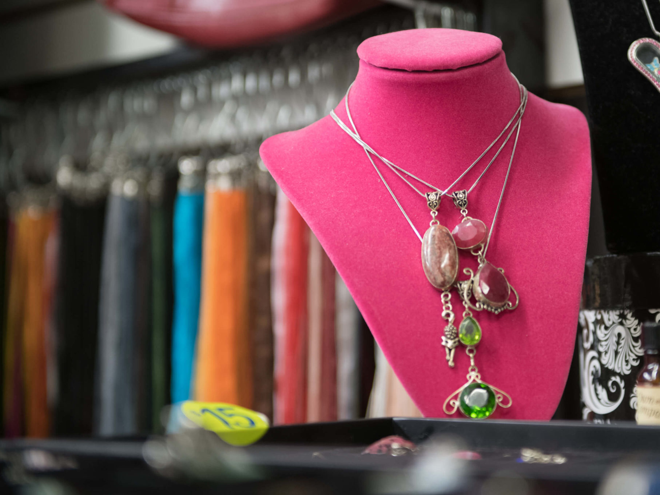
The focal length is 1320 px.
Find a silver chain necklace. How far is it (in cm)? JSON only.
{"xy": [447, 262], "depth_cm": 78.3}
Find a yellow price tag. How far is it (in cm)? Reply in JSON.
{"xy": [226, 420], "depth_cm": 69.5}
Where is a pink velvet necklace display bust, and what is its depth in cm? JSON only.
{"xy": [437, 144], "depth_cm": 83.0}
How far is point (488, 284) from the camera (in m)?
0.784
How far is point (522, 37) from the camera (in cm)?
112.7
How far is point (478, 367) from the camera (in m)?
0.785
